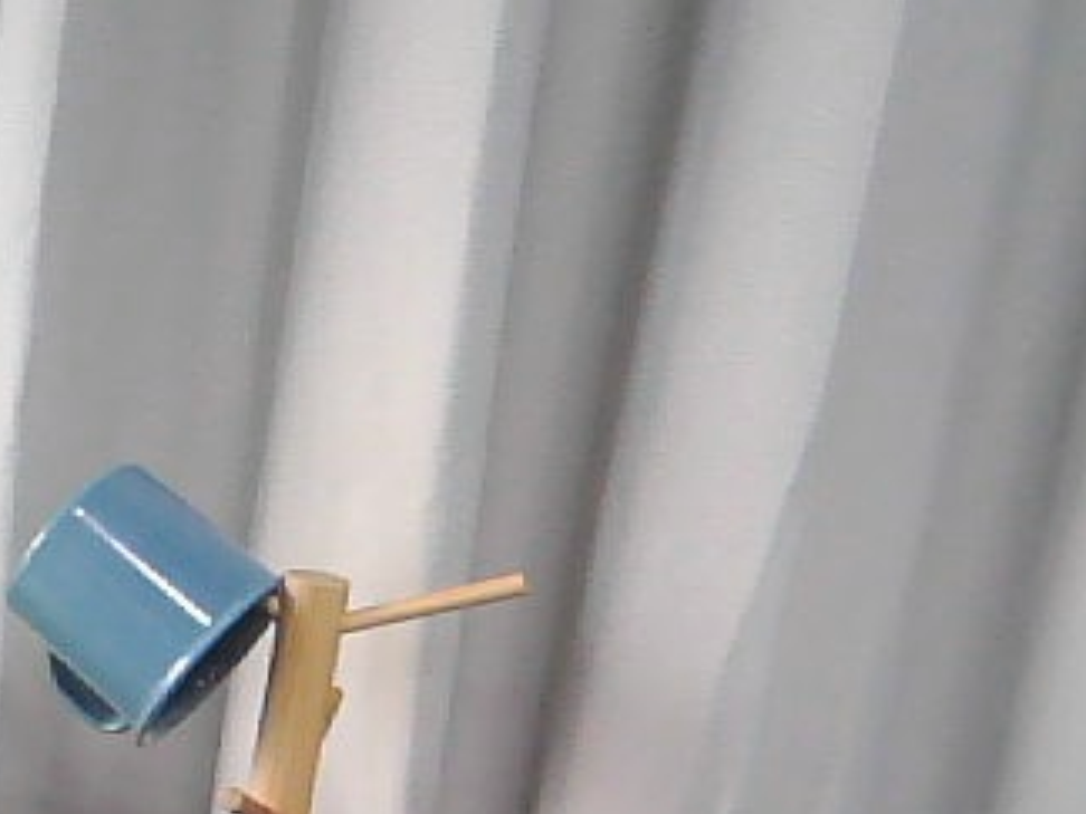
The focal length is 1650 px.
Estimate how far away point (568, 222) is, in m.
0.634
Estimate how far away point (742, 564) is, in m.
0.617
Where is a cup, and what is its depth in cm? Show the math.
Location: (142, 601)
Edge pixels: (42, 535), (220, 677)
Size in the image = √((220 − 42)² + (677 − 535)²) = 228 px
Real size ≈ 7.5 cm
Distance = focal length × real size / size in the image = 1650 × 7.5 / 228 = 54.3 cm
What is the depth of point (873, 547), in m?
0.619
